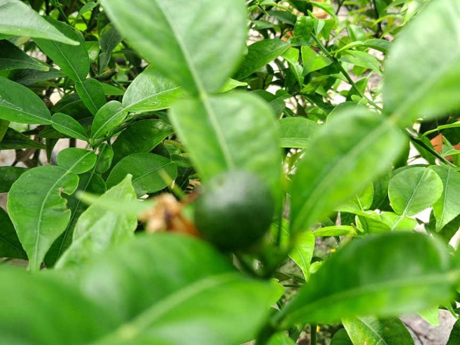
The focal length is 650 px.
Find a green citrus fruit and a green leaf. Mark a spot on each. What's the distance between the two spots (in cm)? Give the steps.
Green citrus fruit: pixel (234, 210), depth ≈ 20.0 cm
Green leaf: pixel (375, 280), depth ≈ 20.5 cm
Offset across the image ≈ 5.0 cm
Depth offset = 20.5 - 20.0 = 0.5 cm
Total distance = √(offset across the image² + depth offset²) = √(5.0² + 0.5²) = 5.0 cm
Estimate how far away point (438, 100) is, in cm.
20.8
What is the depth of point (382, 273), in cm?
20.5
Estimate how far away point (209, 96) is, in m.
0.230
